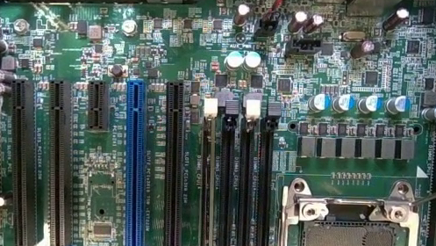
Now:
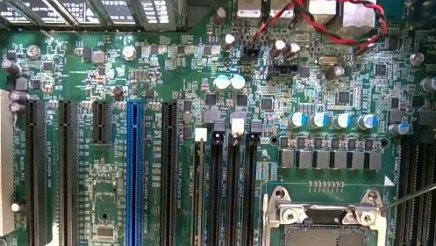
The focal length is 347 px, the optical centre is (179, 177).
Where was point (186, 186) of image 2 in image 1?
[193, 178]
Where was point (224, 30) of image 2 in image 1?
[236, 1]
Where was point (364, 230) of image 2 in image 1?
[394, 228]
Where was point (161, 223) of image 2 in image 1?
[166, 220]
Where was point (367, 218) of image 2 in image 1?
[397, 214]
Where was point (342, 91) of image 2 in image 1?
[369, 71]
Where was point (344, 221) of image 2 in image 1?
[371, 218]
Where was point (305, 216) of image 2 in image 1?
[327, 212]
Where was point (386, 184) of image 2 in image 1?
[418, 175]
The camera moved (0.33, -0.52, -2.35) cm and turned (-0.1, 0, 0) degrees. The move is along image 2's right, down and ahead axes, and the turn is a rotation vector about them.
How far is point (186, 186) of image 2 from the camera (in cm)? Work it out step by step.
In image 1: (193, 178)
Lens distortion: small
With the camera's turn undone = (193, 178) rotated by (0.1, 0, 0) degrees = (193, 177)
Parallax in y = 177 - 186 = -9 px, too small to triangulate
Depth ≈ 21.0 cm
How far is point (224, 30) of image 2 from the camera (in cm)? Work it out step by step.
In image 1: (236, 1)
Lens distortion: small
With the camera's turn undone = (236, 1) rotated by (0.1, 0, 0) degrees = (236, 0)
Parallax in y = 0 - 30 = -30 px
Pixels from centre = 0 - 177 = -177 px
Depth = (focal length * move down - pixels from centre * move ahead) / parallax = (347 * (-0.52) - (-177) * (-2.35)) / (-30) = (-180.44 - 415.95) / (-30) = -596.39 / (-30) = 19.9 cm
